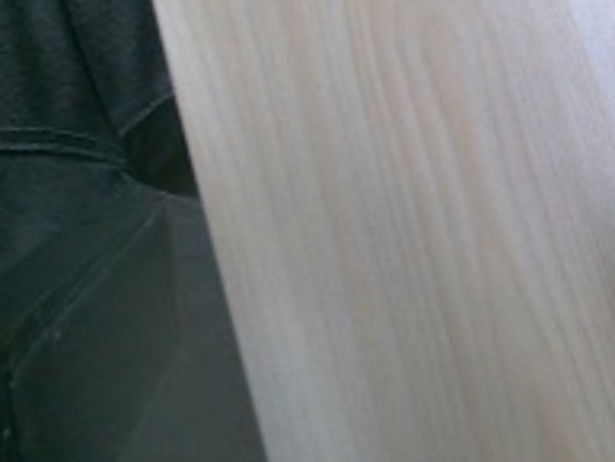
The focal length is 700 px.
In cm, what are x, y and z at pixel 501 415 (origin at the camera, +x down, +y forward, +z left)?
(4.4, 16.3, -4.6)

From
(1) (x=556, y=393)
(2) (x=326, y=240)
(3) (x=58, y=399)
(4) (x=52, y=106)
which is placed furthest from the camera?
(4) (x=52, y=106)

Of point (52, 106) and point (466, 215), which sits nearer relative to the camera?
point (466, 215)

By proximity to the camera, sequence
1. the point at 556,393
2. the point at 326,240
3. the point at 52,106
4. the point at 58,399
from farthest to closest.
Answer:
the point at 52,106
the point at 326,240
the point at 556,393
the point at 58,399

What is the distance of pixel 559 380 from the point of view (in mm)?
159

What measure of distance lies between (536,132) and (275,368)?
0.291ft

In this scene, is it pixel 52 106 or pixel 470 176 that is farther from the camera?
pixel 52 106

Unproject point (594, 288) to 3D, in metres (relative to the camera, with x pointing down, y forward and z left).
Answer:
(0.014, 0.157, -0.068)

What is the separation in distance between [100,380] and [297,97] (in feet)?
0.387

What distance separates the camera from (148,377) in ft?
0.302

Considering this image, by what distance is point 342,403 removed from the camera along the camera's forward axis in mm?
177

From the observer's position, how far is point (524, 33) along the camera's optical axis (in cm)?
16.5

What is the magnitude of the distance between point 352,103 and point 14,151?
0.179 m

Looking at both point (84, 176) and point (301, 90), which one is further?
point (84, 176)

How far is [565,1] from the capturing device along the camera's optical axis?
0.162 m

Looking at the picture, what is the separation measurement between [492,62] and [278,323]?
0.086 m

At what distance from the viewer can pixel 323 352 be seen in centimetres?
17.9

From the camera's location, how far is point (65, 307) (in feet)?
0.245

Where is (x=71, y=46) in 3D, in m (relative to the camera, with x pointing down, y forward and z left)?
(-0.081, 0.317, 0.101)

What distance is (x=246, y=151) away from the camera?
0.621 feet

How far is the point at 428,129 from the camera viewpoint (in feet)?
0.566

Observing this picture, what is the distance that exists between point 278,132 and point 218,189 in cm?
2.2
